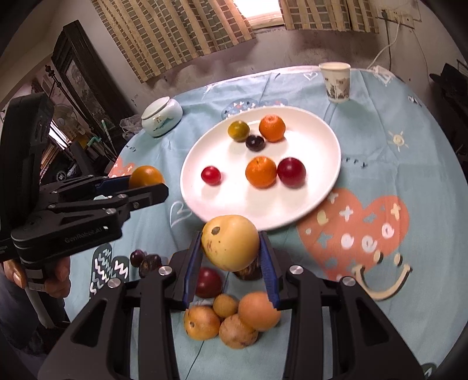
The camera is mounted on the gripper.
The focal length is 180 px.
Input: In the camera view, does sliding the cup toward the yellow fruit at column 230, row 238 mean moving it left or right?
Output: left
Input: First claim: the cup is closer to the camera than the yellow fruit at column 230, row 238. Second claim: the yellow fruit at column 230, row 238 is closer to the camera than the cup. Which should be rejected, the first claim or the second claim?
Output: the first claim
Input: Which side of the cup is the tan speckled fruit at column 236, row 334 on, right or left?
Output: left
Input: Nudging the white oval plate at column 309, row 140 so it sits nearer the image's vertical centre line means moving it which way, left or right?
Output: left
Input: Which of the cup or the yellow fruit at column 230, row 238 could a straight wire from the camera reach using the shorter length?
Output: the yellow fruit
